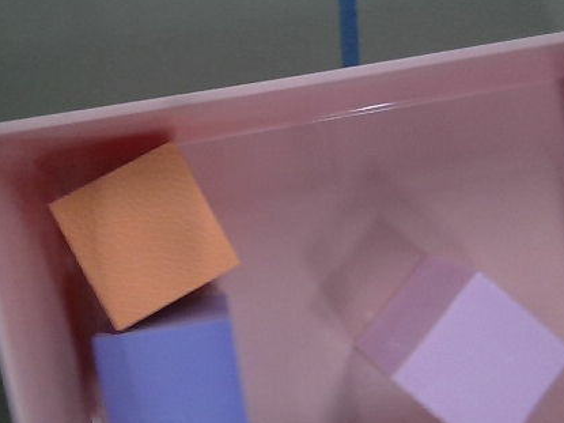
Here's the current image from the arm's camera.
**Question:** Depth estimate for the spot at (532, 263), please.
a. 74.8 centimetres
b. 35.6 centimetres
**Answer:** b

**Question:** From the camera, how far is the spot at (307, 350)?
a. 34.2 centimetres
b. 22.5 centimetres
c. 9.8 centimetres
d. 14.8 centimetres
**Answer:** a

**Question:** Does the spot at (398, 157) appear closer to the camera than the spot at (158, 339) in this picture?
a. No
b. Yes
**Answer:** a

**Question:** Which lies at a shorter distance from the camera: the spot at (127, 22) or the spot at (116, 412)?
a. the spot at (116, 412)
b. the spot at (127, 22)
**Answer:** a

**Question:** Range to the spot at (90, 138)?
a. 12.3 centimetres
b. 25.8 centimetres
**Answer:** b

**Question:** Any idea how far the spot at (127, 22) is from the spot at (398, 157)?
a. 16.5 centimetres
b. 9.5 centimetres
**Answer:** a

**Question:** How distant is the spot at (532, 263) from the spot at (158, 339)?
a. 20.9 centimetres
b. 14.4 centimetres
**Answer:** a

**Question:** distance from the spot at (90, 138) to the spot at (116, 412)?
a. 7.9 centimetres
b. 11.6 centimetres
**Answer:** b

